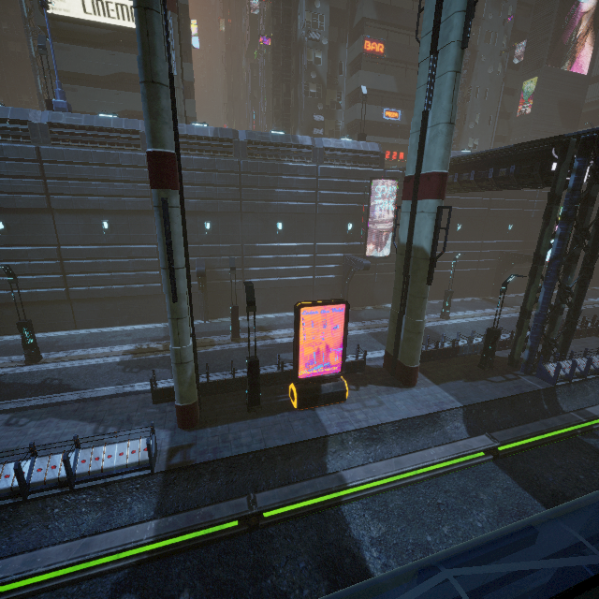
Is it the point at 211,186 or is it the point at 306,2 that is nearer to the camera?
the point at 211,186

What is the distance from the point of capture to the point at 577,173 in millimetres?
13828

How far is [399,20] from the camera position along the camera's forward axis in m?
31.0

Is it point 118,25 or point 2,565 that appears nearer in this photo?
point 2,565

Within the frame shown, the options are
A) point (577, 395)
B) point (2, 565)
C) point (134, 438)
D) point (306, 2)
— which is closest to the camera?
point (2, 565)

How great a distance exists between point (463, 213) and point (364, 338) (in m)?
17.2

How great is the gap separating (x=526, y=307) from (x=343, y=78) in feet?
104

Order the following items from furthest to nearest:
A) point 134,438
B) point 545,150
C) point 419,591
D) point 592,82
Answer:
1. point 592,82
2. point 545,150
3. point 134,438
4. point 419,591

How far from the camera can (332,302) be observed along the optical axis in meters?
12.7

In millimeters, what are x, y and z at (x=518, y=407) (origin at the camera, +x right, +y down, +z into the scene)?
(10843, 5341, 14797)

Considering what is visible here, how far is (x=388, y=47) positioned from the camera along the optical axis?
103 ft

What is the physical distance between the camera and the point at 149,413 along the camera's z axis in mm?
13008

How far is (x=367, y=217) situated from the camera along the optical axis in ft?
82.8

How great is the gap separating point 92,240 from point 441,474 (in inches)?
942

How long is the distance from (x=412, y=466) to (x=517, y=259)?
89.9 feet

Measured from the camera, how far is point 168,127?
9102 mm

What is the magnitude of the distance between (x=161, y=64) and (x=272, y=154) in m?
14.8

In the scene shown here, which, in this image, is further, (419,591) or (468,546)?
(468,546)

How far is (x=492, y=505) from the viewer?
409 inches

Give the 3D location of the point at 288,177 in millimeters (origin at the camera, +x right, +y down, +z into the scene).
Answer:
(-820, -9310, 22828)

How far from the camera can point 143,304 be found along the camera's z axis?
2242cm

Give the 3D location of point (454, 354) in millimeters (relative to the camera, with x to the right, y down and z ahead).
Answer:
(9584, 3388, 18531)

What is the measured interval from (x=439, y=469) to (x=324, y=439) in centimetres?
454
